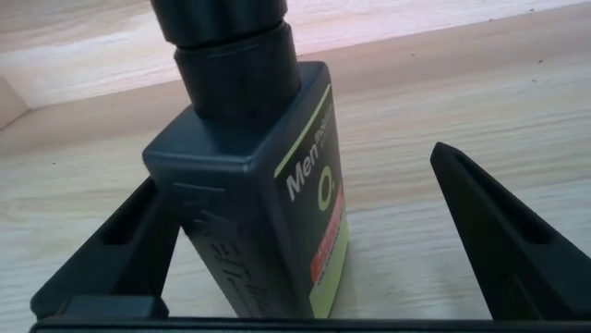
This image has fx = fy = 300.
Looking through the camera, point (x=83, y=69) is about 417 millimetres away.
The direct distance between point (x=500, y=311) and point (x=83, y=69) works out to 513 millimetres.
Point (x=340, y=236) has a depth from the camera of 131 millimetres.
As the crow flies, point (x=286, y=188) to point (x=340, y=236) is 62 millimetres.
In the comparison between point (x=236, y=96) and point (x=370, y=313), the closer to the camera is point (x=236, y=96).
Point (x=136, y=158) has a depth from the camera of 281 millimetres.
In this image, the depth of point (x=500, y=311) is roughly 84 millimetres.
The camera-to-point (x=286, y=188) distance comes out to 78 millimetres.
